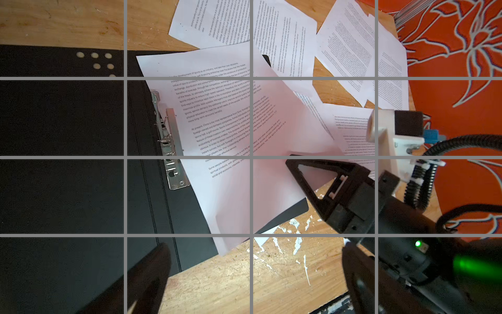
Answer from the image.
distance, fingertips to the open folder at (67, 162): 25.6 centimetres
